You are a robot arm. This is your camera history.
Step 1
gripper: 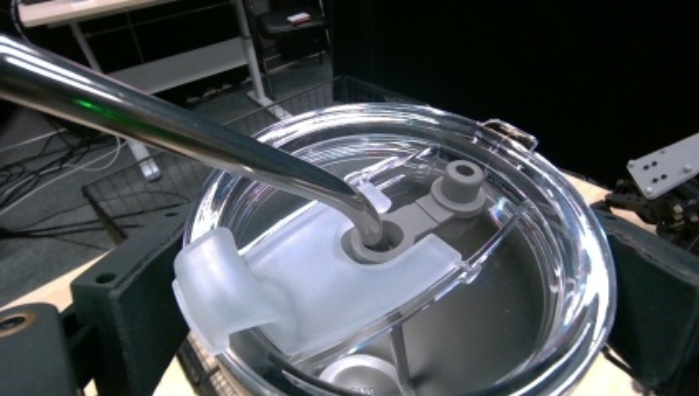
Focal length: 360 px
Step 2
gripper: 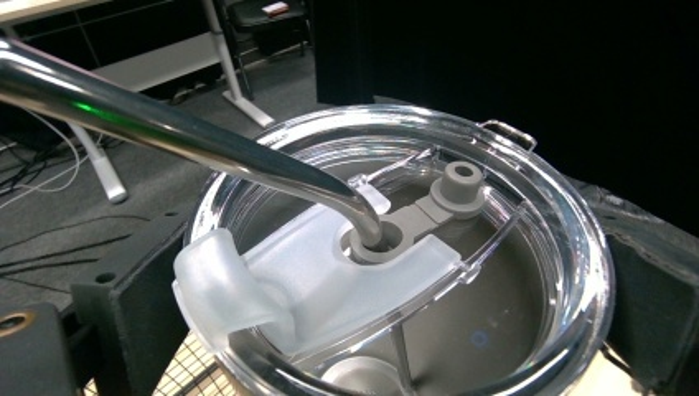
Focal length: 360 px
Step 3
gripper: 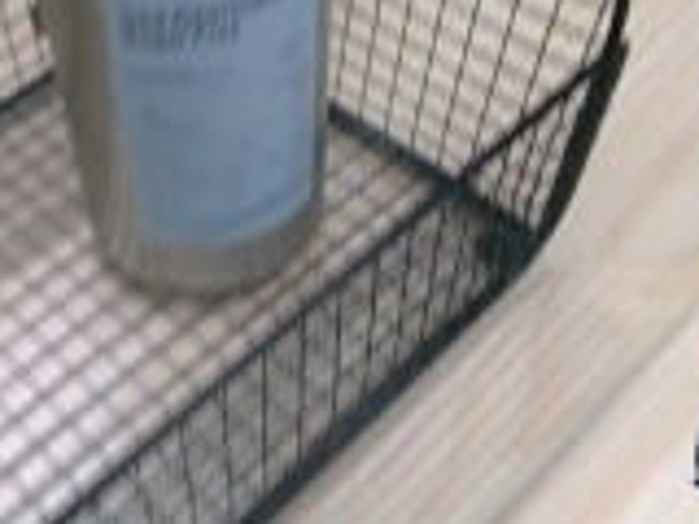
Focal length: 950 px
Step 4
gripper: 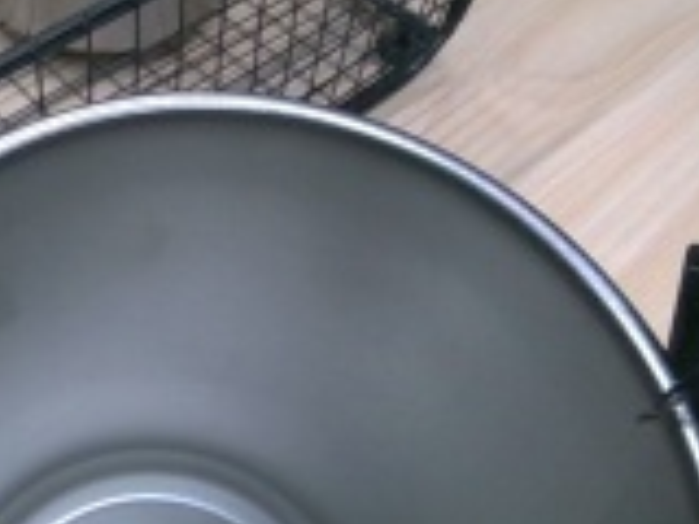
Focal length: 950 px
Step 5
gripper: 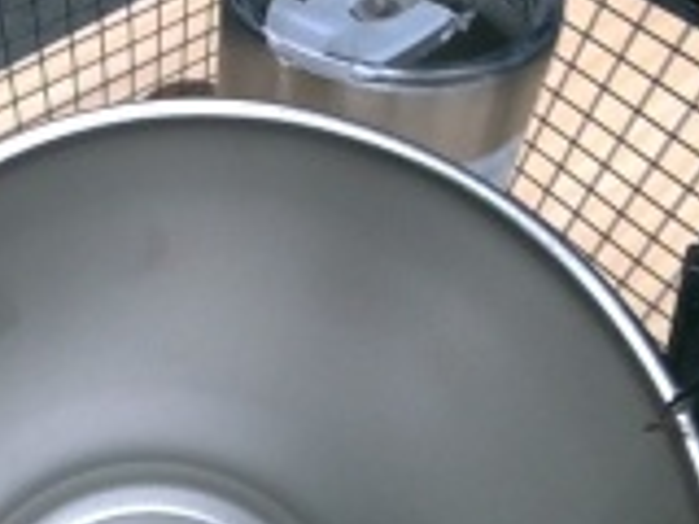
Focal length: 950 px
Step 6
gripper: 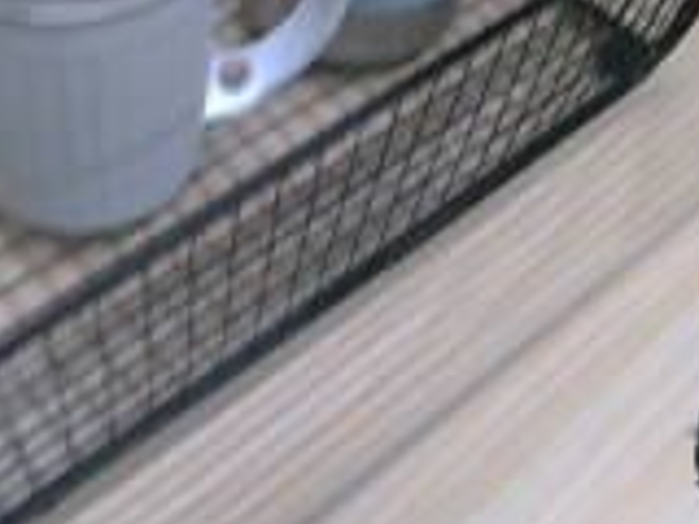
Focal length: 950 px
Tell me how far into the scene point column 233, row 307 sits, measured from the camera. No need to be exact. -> Around 1 foot
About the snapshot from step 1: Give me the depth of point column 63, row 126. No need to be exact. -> Around 6 feet
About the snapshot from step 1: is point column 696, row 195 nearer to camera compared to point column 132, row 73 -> Yes
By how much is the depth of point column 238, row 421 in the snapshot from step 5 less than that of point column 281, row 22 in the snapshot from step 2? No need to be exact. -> 6 feet
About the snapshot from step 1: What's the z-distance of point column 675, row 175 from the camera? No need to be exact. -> Around 1 foot
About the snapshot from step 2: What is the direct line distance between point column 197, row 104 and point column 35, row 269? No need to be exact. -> Around 4 feet
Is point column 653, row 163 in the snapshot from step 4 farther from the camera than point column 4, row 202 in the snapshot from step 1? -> No
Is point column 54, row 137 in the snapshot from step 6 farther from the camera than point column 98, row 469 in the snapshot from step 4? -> Yes
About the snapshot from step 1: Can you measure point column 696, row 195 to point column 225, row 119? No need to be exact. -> Around 7 feet
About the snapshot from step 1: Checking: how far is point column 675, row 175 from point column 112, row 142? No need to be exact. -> Around 7 feet
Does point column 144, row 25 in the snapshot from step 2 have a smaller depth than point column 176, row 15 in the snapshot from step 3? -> No
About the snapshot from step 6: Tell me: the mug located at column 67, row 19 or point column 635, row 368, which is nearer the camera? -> The mug located at column 67, row 19
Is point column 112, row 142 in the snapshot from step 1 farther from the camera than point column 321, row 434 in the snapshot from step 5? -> Yes
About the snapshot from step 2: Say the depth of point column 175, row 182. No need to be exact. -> Around 5 feet
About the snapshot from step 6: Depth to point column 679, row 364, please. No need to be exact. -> Around 1 foot
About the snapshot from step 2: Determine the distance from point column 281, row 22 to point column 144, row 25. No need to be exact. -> Around 2 feet
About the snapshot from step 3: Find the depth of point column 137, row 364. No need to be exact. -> Around 1 foot
